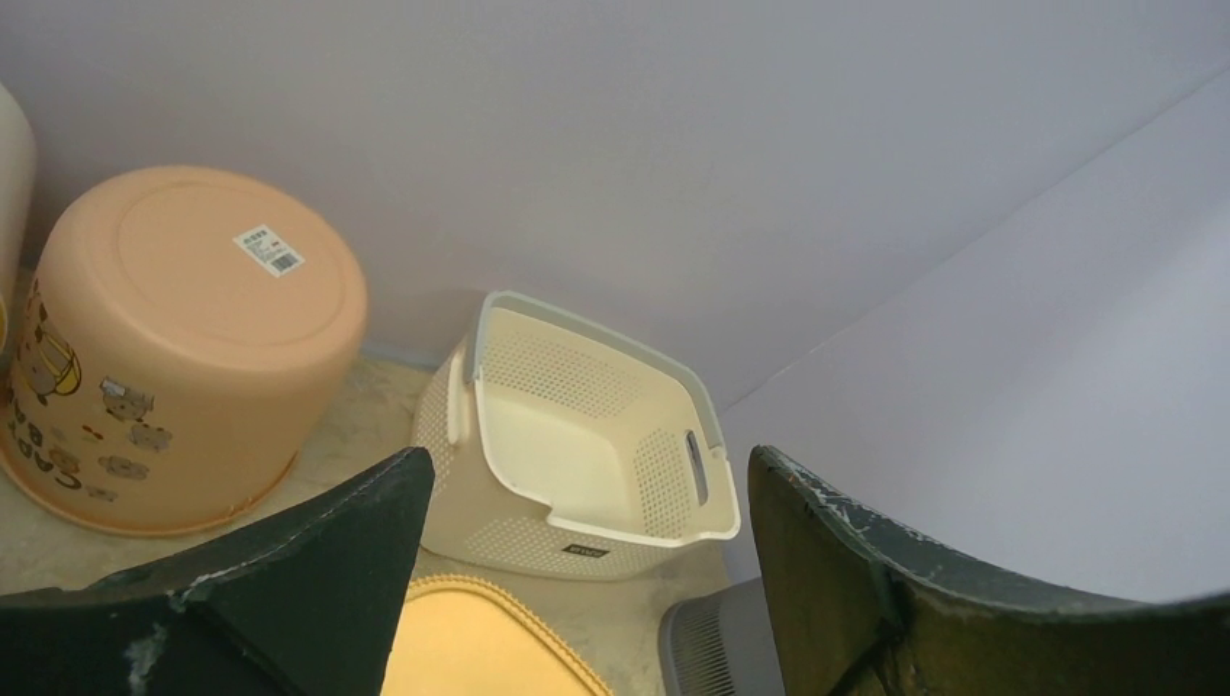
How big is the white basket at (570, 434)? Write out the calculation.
Real size: about 40.0 cm
Edges: (418, 414), (730, 471)
Apparent size = sqrt((730 - 418)^2 + (471 - 414)^2) = 317 px
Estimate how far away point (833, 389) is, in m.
1.009
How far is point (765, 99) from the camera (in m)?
0.636
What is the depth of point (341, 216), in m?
0.644
